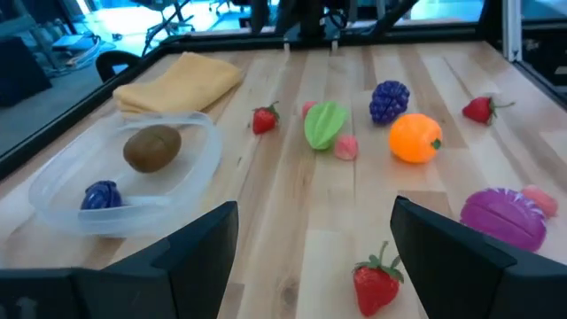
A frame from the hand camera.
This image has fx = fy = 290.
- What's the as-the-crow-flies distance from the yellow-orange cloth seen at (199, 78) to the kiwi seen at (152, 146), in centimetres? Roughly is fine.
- 22 centimetres.
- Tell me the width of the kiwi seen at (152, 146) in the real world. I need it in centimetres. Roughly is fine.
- 7 centimetres.
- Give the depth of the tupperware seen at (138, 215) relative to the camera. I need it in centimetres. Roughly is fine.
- 24 centimetres.
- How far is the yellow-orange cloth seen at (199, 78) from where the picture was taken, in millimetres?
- 495 millimetres.
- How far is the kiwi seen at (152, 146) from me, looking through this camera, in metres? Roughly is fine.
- 0.32 metres.
